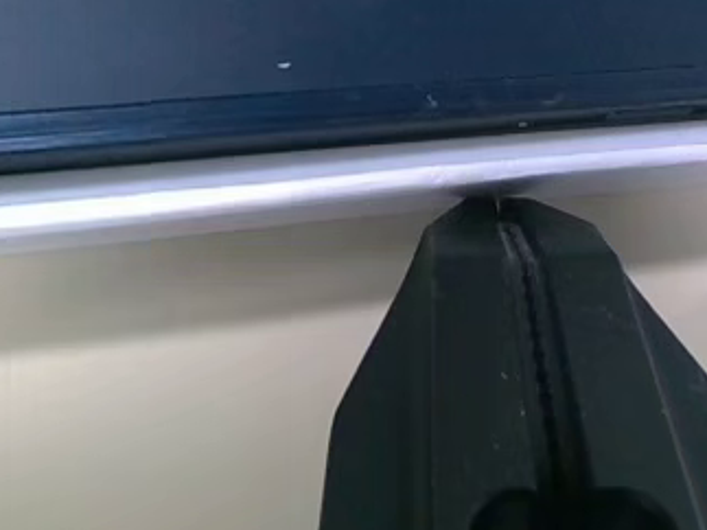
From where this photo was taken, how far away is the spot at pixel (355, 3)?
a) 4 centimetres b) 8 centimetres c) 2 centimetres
b
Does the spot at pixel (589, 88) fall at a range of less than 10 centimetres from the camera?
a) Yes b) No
a
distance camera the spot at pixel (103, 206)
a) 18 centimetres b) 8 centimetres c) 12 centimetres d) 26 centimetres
b
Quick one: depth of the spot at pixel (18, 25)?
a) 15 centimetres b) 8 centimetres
b
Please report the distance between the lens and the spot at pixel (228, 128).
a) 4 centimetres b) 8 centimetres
b
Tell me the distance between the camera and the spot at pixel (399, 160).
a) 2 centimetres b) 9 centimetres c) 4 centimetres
b
